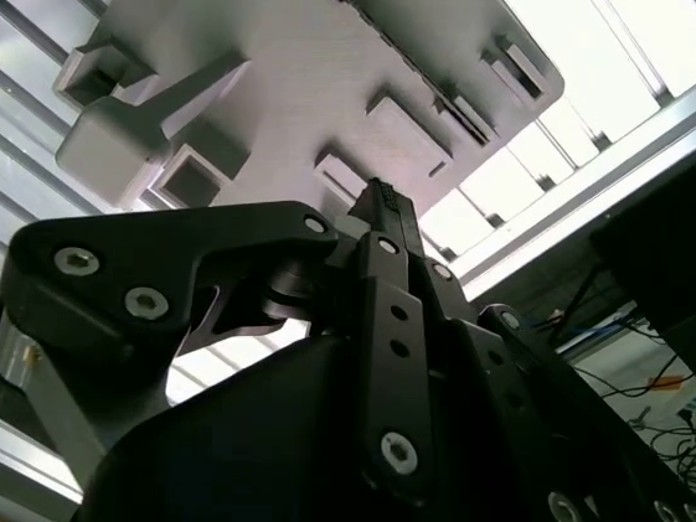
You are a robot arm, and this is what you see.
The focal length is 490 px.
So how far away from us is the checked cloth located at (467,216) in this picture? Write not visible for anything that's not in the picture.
not visible
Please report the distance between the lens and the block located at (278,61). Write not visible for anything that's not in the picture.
10.7 inches
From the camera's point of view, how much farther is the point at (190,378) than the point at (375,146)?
5.1 inches
